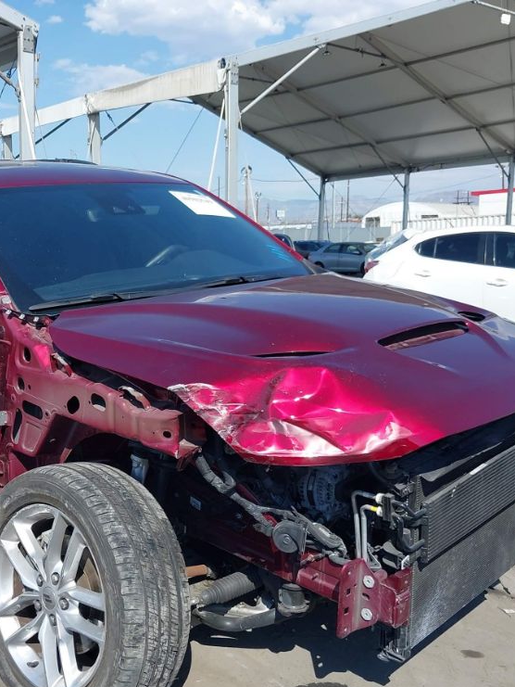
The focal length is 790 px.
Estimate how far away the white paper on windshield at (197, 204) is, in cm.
421.5
